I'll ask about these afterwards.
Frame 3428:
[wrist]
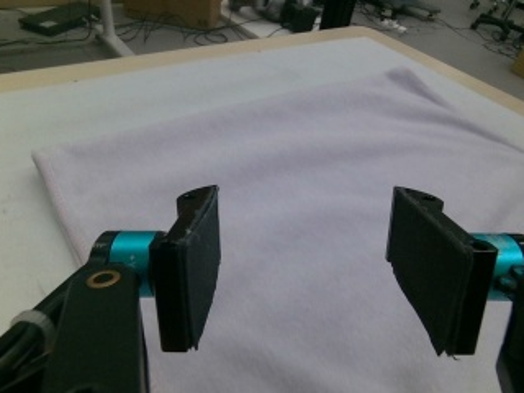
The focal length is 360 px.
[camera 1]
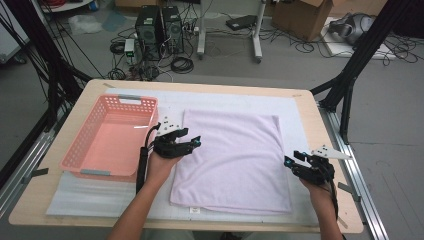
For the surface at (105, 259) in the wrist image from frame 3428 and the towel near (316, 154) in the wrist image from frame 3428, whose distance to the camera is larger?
The towel near (316, 154) in the wrist image from frame 3428 is the more distant one.
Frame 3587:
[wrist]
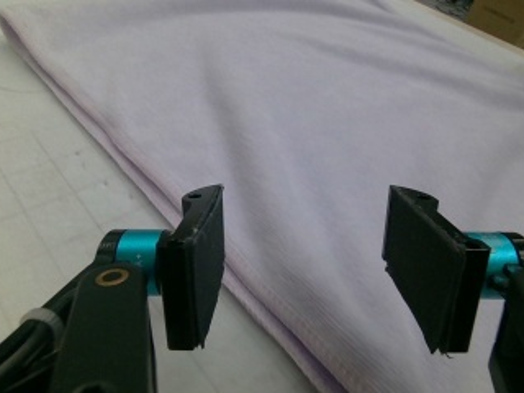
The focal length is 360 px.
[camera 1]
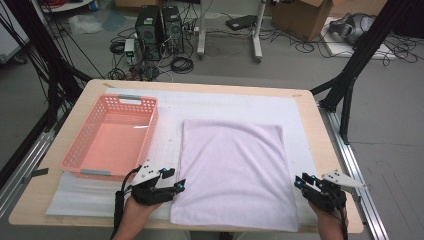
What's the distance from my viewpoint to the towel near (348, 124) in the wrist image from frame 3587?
About 233mm.
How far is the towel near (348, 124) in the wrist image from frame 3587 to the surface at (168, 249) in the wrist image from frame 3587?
It's about 188mm.
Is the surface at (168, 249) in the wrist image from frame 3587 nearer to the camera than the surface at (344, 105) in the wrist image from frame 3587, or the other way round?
Closer: the surface at (168, 249) in the wrist image from frame 3587
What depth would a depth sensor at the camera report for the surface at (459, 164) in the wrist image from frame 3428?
I'd estimate 300mm.
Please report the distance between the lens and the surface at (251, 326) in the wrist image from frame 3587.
The depth is 129mm.
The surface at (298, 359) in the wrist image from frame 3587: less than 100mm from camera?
Nope.
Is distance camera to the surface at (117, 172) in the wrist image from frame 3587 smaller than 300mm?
Yep.
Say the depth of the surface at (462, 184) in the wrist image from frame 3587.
Around 209mm.
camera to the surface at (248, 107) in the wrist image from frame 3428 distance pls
319mm from the camera.
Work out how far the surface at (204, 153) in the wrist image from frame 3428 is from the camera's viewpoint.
263mm, roughly.
